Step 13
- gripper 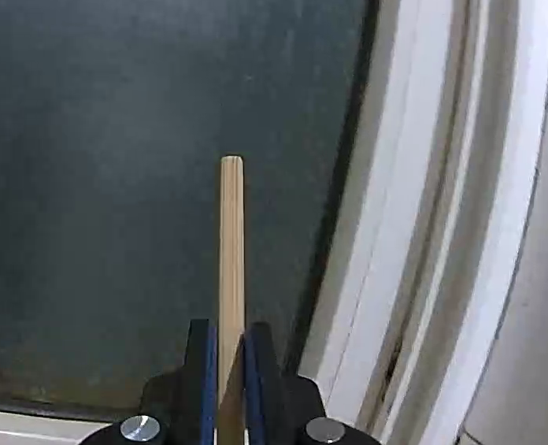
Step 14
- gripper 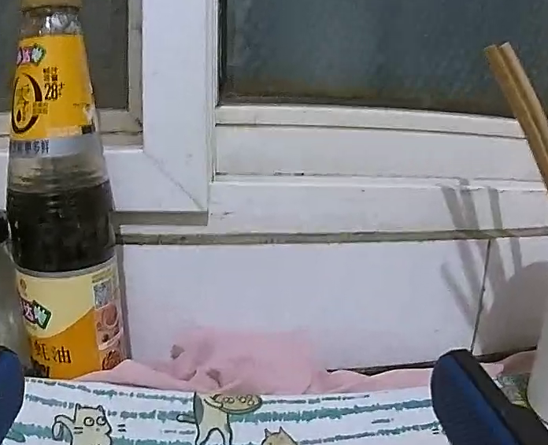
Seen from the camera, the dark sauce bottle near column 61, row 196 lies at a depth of 220 mm.
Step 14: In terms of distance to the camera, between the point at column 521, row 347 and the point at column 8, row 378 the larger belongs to the point at column 521, row 347.
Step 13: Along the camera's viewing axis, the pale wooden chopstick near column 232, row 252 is 138 mm out.
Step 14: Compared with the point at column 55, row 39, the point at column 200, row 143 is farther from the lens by 76 mm.
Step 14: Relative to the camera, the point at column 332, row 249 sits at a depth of 305 mm.
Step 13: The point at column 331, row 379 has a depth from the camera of 281 mm.
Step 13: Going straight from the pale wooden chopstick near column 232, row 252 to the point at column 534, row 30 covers 216 mm.
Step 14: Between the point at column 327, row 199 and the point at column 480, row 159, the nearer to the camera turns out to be the point at column 327, row 199.
